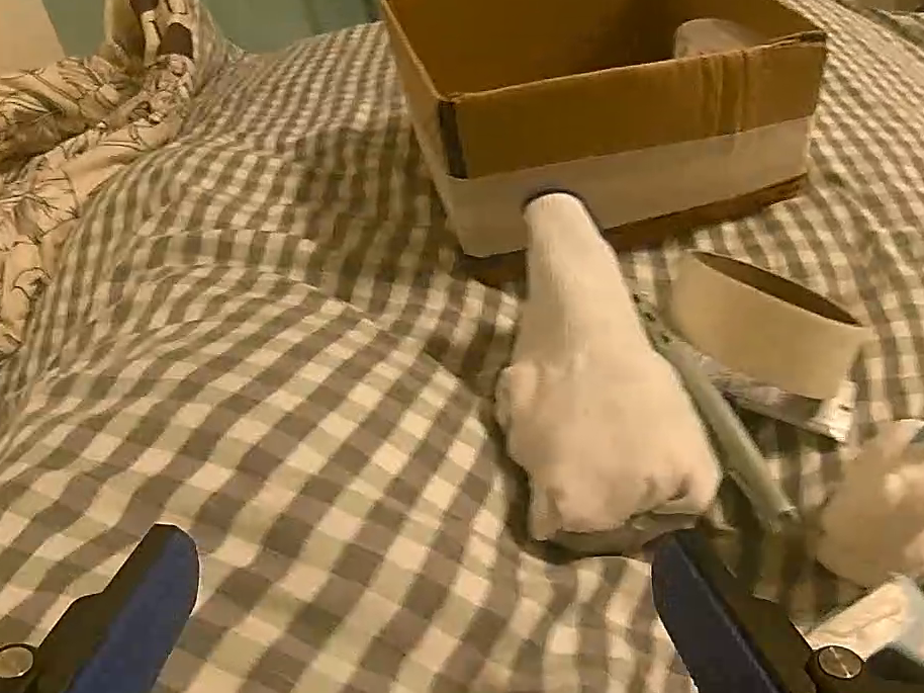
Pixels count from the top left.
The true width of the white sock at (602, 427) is 6cm.
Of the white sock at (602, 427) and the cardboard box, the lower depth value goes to the white sock.
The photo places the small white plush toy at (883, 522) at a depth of 15cm.
